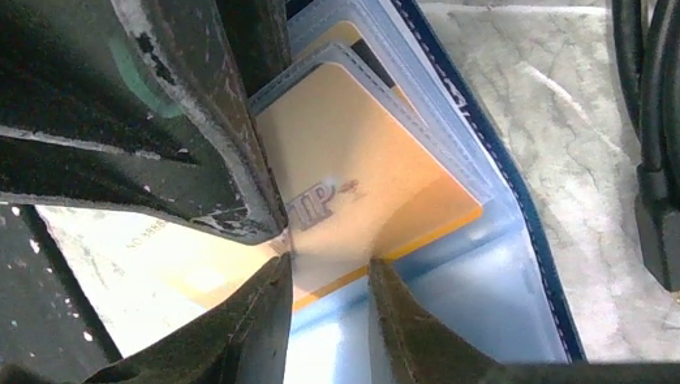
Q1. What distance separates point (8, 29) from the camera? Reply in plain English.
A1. Its depth is about 0.076 meters.

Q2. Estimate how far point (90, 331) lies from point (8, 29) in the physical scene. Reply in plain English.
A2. approx 0.169 meters

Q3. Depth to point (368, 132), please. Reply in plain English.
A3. It's 0.123 meters away.

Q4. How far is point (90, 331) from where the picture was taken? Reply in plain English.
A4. 0.218 meters.

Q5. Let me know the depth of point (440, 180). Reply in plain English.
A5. Roughly 0.129 meters from the viewpoint.

